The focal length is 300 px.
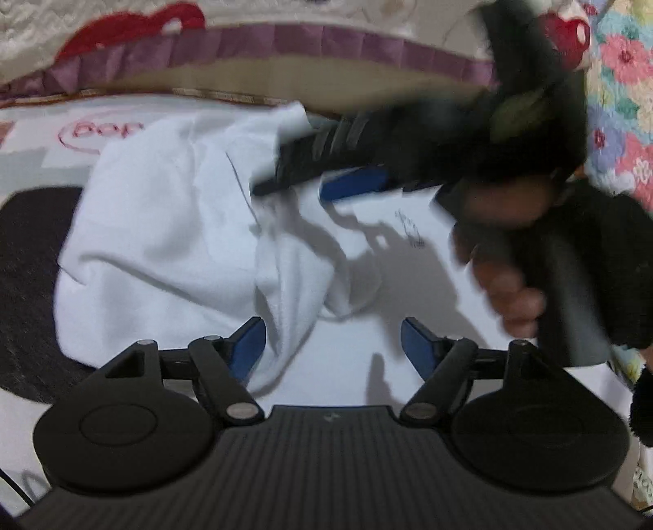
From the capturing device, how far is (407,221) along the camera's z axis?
0.327 m

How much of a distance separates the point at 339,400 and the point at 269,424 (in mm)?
133

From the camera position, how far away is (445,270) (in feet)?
0.998

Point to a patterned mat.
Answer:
(49, 134)

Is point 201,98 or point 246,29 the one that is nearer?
point 246,29

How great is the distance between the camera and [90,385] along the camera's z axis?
5.5cm

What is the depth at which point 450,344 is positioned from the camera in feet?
0.331

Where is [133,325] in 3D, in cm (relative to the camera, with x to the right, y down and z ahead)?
(-11.1, 4.2, 14.3)

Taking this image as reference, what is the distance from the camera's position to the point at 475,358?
88 mm

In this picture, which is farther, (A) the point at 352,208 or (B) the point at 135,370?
(A) the point at 352,208

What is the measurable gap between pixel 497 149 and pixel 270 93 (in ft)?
1.168

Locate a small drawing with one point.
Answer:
(410, 230)

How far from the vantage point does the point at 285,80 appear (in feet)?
1.193

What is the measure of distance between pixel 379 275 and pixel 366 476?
217 millimetres

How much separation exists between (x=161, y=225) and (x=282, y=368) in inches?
4.76

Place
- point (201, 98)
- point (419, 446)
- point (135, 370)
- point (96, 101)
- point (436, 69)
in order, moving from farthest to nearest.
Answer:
point (436, 69)
point (201, 98)
point (96, 101)
point (135, 370)
point (419, 446)

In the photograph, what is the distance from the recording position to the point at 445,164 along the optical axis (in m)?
0.118

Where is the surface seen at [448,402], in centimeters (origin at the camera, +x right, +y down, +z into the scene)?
(2.9, 3.6, 6.3)

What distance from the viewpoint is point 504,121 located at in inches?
3.88
